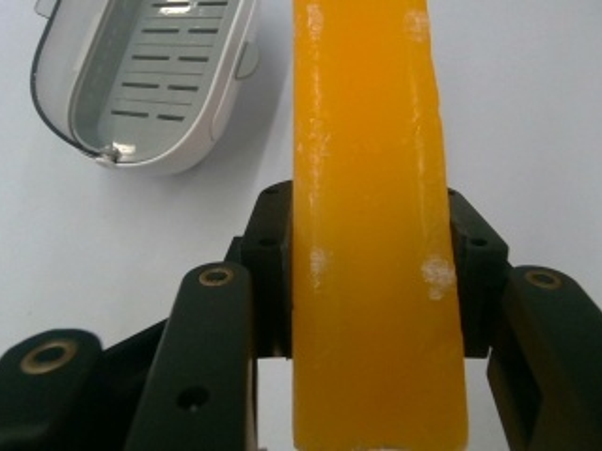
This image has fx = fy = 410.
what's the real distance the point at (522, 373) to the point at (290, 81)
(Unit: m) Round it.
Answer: 0.21
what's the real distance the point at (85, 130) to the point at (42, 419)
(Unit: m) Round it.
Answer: 0.19
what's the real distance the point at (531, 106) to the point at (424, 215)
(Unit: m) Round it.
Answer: 0.18
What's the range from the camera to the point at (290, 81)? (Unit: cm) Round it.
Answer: 24
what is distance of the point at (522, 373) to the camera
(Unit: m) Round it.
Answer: 0.07
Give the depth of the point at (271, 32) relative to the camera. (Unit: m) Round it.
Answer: 0.25
